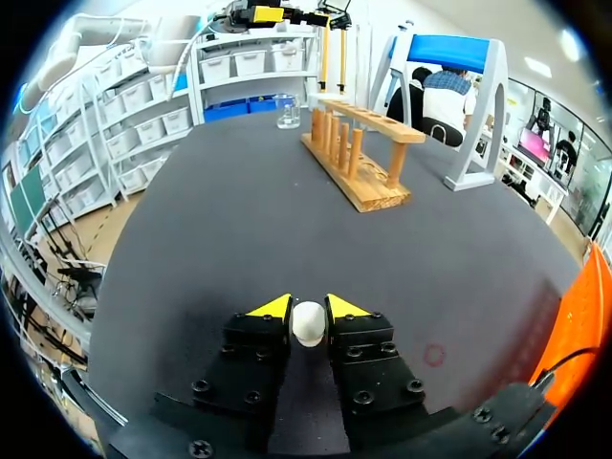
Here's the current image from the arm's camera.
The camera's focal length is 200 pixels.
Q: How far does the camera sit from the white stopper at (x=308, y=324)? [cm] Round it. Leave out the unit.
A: 9
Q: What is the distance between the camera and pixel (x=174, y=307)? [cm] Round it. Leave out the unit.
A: 12
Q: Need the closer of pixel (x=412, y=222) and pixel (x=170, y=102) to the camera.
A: pixel (x=412, y=222)
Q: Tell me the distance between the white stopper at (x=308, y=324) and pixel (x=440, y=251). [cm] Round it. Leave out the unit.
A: 14
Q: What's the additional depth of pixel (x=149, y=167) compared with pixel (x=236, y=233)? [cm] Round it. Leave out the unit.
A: 134
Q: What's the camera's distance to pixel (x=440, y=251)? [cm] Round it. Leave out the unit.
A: 16
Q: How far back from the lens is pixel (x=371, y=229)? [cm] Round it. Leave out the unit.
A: 19
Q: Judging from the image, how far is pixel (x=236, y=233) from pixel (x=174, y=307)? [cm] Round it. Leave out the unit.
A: 9
